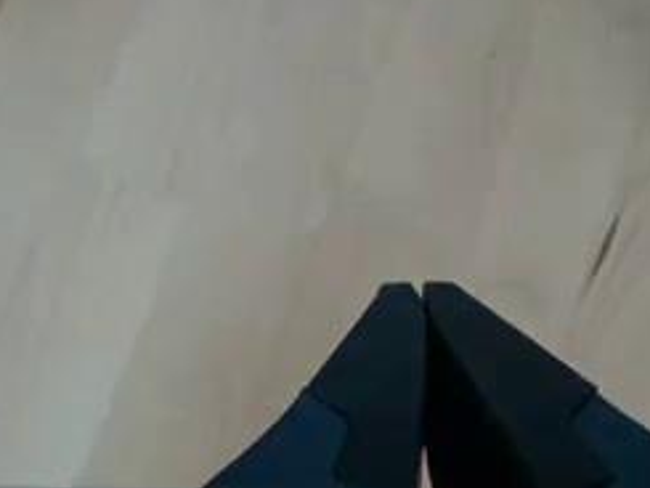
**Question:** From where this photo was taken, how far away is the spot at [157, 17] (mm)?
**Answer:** roughly 311 mm

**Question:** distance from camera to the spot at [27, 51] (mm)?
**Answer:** roughly 308 mm

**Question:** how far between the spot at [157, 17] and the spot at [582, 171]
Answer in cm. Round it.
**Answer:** roughly 17 cm

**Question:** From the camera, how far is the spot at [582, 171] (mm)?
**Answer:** roughly 314 mm

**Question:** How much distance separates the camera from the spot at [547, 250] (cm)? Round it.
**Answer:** roughly 31 cm

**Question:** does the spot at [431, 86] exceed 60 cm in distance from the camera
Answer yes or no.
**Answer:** no

